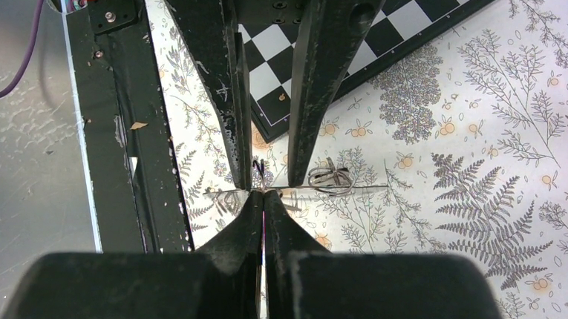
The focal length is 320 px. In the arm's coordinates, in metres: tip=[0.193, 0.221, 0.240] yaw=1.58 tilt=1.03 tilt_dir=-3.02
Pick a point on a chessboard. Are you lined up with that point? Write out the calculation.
Chessboard: at (432, 1)
Where the gripper would land if lowered straight down: (303, 201)
Offset right in the picture ≈ 0.152 m
Offset up in the picture ≈ 0.222 m
Picture right, in the arm's axes = (cos(yaw), sin(yaw)) = (cos(1.58), sin(1.58)) = (-0.009, 1.000)
Picture up, in the arm's axes = (-sin(yaw), cos(yaw)) = (-1.000, -0.009)
Move = offset right * picture right + offset up * picture up = 0.152 * (-0.009, 1.000) + 0.222 * (-1.000, -0.009) = (-0.223, 0.150) m
Target = tip + move = (0.193, 0.221) + (-0.223, 0.150) = (-0.030, 0.371) m
Distance to move = sqrt((-0.223)^2 + 0.150^2) = 0.269 m
Lined up (within 0.02 m)? 0.269 >= 0.02, so no
